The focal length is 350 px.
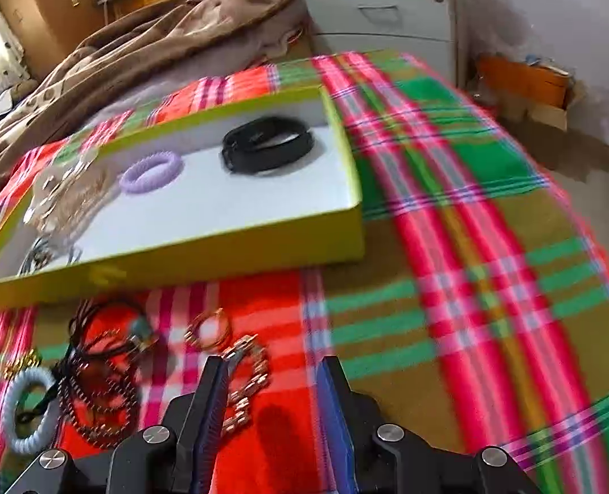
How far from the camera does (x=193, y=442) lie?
0.071m

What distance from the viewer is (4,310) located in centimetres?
18.7

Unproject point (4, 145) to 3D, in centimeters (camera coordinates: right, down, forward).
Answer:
(-78.7, -30.3, 65.5)

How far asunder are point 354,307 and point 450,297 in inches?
1.76

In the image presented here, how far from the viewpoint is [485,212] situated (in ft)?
0.587

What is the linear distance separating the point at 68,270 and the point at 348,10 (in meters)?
0.873

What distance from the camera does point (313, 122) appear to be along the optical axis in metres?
0.262

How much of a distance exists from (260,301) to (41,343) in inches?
5.71

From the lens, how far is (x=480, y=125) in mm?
237

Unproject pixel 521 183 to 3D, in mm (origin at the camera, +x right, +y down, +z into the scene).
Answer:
(138, -43, 189)

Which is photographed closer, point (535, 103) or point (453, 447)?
point (453, 447)

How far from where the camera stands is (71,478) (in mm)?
52

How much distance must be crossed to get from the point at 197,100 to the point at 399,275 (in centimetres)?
29.0

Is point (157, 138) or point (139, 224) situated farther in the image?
point (157, 138)

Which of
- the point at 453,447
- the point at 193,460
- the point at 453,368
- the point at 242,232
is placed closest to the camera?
the point at 193,460

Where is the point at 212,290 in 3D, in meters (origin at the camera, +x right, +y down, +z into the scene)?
(-0.047, 0.022, 0.174)

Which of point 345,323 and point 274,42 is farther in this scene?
point 274,42

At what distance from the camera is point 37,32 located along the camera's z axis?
4.377ft

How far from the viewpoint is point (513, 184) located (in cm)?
19.0

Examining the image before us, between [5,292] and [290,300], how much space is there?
19.2 centimetres

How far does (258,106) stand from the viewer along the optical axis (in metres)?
0.256

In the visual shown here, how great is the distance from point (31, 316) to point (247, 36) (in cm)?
75.2

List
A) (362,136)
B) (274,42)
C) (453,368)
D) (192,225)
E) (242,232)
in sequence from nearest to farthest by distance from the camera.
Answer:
(453,368) < (242,232) < (192,225) < (362,136) < (274,42)
